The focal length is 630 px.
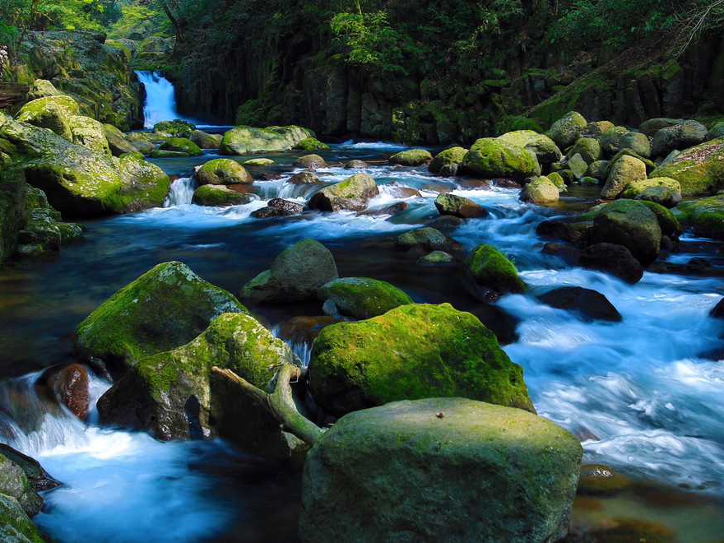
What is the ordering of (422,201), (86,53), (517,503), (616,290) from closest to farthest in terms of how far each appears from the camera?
(517,503)
(616,290)
(422,201)
(86,53)

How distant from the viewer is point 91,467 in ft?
15.7

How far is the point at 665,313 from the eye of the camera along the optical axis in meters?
8.24

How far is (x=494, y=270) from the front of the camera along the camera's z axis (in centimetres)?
860

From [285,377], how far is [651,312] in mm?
5558

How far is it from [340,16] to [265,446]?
29067 mm

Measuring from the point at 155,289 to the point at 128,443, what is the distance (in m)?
1.66

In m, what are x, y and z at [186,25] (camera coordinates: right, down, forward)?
(-14.18, -19.84, 50.76)

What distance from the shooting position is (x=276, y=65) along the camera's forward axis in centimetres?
3835

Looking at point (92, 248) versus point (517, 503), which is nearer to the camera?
point (517, 503)

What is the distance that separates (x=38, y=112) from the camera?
15633 mm

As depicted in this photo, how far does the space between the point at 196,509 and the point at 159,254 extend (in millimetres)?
6710

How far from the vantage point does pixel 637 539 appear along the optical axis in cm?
378

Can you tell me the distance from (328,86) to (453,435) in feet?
103

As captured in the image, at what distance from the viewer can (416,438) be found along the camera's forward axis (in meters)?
3.26

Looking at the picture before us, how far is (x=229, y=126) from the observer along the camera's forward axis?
1681 inches

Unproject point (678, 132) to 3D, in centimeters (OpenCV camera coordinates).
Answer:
(858, -378, 1686)

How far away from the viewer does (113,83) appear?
1398 inches

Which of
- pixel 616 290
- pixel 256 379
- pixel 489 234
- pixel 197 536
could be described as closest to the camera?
pixel 197 536

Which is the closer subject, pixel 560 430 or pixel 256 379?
pixel 560 430

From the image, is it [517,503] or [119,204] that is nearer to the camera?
[517,503]

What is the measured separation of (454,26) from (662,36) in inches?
402

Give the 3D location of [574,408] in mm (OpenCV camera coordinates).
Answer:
(2006, 1292, 5872)
